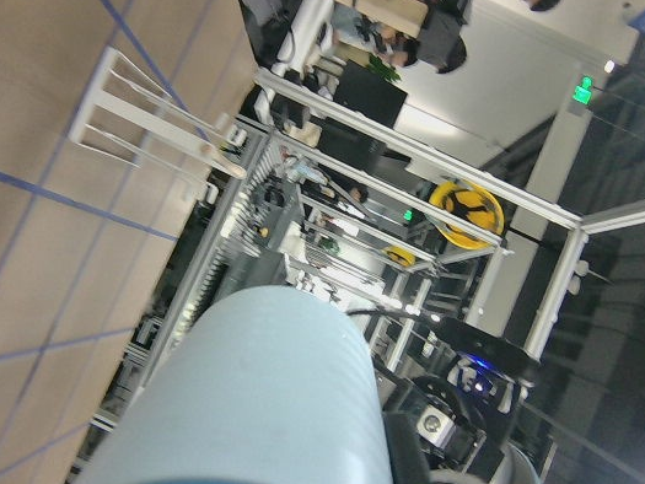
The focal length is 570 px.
Operator: Estimate how far from the lens the point at (82, 332) is.
Robot: Roughly 91.8 centimeters
Operator: Depth estimate for the point at (69, 100), please.
Robot: Roughly 61.1 centimeters
Operator: what is distance of the point at (12, 203) to the camera
Robot: Roughly 60.3 centimeters
Operator: What's the depth to the point at (5, 407)?
Robot: Roughly 78.9 centimeters
Operator: Find the distance between the point at (65, 202) and the camera.
Robot: Roughly 69.6 centimeters
